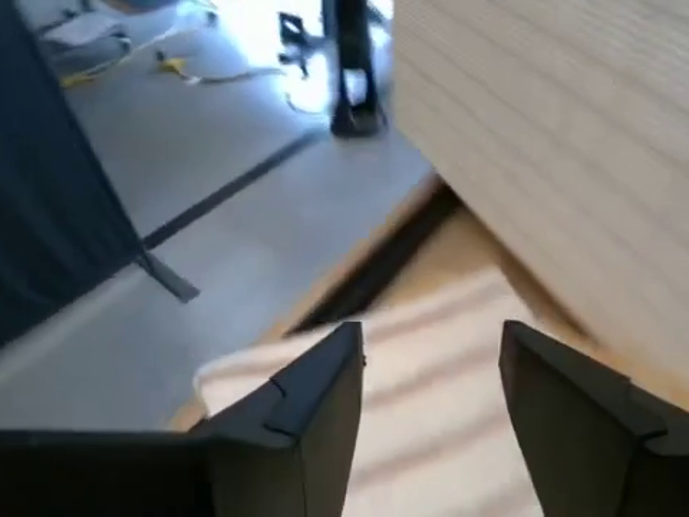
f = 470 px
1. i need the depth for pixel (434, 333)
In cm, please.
~24.3 cm
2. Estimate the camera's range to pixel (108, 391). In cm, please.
~120.8 cm
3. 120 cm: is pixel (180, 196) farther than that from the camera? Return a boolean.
true
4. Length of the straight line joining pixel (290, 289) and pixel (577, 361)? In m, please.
~1.342 m
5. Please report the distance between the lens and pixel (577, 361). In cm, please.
~7.9 cm
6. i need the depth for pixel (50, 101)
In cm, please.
~109.6 cm
